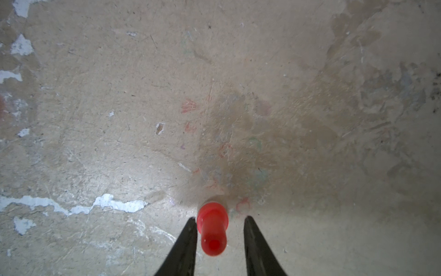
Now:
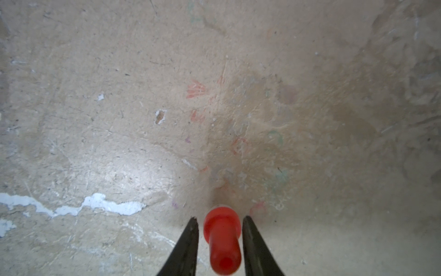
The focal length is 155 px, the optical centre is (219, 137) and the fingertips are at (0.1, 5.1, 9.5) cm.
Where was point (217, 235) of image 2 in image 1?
[208, 226]
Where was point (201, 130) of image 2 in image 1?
[193, 139]
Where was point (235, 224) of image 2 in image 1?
[223, 217]
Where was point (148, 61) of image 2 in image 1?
[150, 85]
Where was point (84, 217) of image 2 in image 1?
[94, 215]
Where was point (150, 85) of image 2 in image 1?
[151, 103]
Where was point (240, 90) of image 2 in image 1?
[224, 105]
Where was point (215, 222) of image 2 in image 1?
[206, 215]
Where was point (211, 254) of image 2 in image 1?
[202, 240]
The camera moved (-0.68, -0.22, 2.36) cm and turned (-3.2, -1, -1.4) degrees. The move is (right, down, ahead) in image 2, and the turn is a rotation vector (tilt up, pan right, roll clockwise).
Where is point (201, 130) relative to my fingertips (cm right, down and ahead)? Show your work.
Same point in image 1: (193, 139)
Lens distortion: small
Without the rotation = (193, 139) rotated by (3.2, 1, 1.4) degrees = (196, 130)
Parallax in x = 196 - 201 = -5 px, too small to triangulate
Depth by eye ~ 10.6 cm
Right of the camera = (x - centre x) * depth / focal length = (201 - 219) * 10.6 / 155 = -1.2 cm
Down from the camera = (y - centre y) * depth / focal length = (130 - 137) * 10.6 / 155 = -0.5 cm
From the fingertips = (right, down, depth) - fingertips = (-1.2, -0.5, 10.6) - (0.1, 5.1, 9.5) = (-1.3, -5.6, 1.1) cm
Between the fingers? no
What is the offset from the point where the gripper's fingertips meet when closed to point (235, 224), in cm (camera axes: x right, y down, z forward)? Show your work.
Same point in image 1: (223, 217)
Lens distortion: small
Without the rotation = (223, 217) rotated by (3.2, 1, 1.4) degrees = (224, 206)
Parallax in y = 206 - 224 = -18 px
Pixels from centre = 206 - 137 = 69 px
Depth = (focal length * move down - pixels from centre * move ahead) / parallax = (155 * (-0.22) - 69 * 2.36) / (-18) = (-34.1 - 162.84) / (-18) = -196.94 / (-18) = 10.9 cm
Right of the camera ~ 1.1 cm
Down from the camera ~ 5.7 cm
From the fingertips = (right, down, depth) - fingertips = (1.1, 5.7, 10.9) - (0.1, 5.1, 9.5) = (1.0, 0.6, 1.4) cm
Between the fingers? maybe
